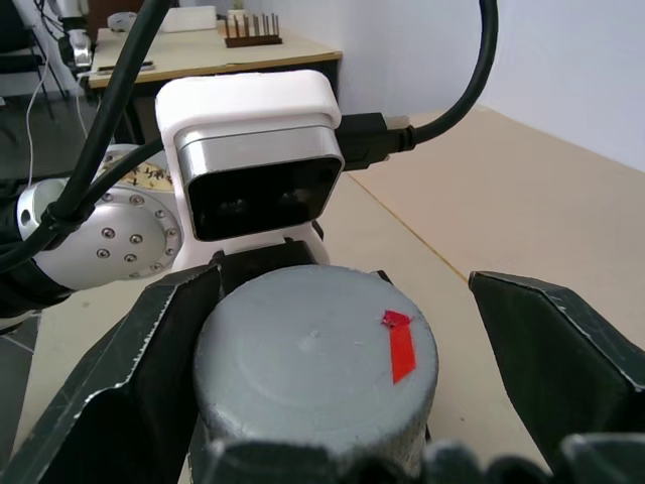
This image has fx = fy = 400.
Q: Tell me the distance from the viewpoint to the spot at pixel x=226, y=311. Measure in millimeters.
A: Depth: 85 millimeters.
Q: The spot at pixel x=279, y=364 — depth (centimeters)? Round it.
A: The camera is 7 centimeters from the spot at pixel x=279, y=364.
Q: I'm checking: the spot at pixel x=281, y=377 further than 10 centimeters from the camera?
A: no
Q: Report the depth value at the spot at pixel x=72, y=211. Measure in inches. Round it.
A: Roughly 5 inches.
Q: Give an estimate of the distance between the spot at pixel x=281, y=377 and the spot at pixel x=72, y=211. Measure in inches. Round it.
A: Somewhere around 4 inches.
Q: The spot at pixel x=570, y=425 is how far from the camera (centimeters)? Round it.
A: The spot at pixel x=570, y=425 sits about 7 centimeters away.
